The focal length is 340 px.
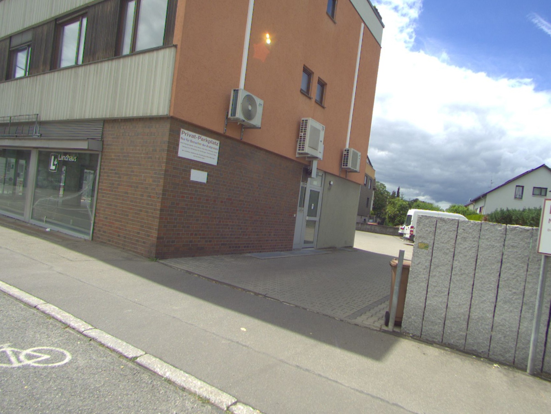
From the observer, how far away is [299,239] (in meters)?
12.2

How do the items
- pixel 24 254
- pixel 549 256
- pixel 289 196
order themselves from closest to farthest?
1. pixel 549 256
2. pixel 24 254
3. pixel 289 196

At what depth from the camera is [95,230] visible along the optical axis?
29.3 ft

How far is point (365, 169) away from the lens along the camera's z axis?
643 inches

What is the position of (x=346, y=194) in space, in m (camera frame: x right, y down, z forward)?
(3.20, -0.52, 15.05)

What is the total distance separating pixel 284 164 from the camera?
36.1 ft

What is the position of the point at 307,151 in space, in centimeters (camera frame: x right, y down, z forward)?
(104, -171, 1087)

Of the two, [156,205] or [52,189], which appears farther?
[52,189]

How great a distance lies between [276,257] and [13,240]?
6.32 metres

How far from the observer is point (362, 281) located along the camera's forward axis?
7957mm

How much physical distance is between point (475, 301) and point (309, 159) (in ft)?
27.0

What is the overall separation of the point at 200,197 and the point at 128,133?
2208mm

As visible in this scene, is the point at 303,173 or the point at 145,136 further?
the point at 303,173

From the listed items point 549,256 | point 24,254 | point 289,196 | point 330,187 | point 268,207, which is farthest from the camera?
point 330,187

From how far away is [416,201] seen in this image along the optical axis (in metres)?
61.4

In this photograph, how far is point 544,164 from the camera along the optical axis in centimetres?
4026

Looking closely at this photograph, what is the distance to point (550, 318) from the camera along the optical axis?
3.59 m

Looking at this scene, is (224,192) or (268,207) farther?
(268,207)

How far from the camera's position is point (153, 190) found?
759cm

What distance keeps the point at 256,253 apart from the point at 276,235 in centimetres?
110

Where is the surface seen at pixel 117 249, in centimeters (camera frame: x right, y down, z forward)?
(-370, 96, 823)

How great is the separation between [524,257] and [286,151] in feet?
25.6

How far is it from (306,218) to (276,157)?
2.84m
